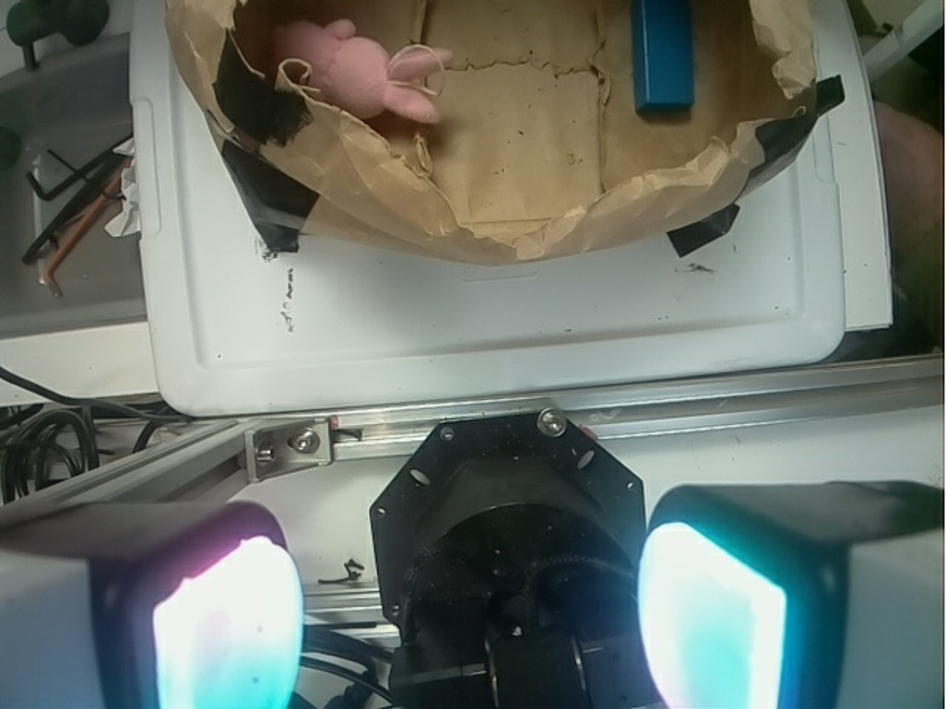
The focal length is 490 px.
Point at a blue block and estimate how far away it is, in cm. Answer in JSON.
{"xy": [674, 55], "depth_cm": 26.4}
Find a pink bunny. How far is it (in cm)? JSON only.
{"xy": [356, 74], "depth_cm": 26.3}
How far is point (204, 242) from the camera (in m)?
0.303
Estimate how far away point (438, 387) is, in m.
0.298
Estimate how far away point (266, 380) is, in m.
0.303
